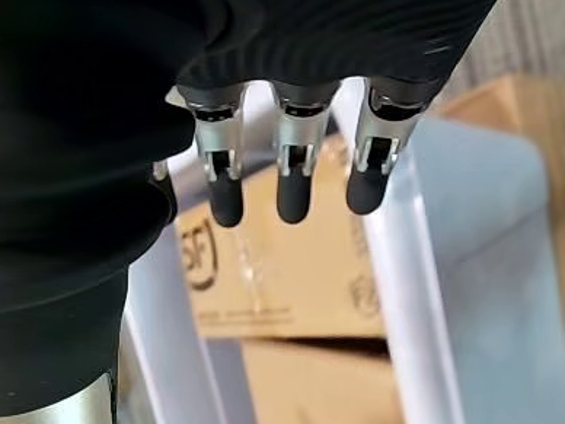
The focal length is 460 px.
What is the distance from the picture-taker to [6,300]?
2.18 inches

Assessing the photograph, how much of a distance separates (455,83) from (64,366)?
0.696 meters

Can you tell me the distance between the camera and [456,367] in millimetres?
227

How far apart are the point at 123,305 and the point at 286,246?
0.309 metres

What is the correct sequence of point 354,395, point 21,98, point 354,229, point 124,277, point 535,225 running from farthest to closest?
point 535,225
point 354,395
point 354,229
point 124,277
point 21,98

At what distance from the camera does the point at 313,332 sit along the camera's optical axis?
1.214 ft

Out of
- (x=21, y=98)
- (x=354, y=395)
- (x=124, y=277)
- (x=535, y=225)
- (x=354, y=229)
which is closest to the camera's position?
(x=21, y=98)

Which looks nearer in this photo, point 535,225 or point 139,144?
point 139,144

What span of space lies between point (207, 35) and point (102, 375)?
0.055 m

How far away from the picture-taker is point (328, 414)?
40.5 cm

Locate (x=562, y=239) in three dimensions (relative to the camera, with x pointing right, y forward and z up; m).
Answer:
(0.275, 0.468, -0.029)

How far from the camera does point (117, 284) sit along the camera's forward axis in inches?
2.71

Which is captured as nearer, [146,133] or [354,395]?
[146,133]

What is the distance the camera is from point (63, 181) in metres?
0.054

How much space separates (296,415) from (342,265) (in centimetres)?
19.3

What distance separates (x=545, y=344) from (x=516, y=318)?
0.068 metres

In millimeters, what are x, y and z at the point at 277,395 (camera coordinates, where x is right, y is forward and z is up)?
(-5, 455, -190)

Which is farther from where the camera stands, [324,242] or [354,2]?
[324,242]

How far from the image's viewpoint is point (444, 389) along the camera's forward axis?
0.223 meters

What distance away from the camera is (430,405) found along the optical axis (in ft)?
0.729

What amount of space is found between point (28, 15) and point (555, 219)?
50.4cm

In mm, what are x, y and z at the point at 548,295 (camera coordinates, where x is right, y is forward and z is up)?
(241, 423, -76)

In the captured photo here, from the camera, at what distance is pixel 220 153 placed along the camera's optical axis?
0.151 meters
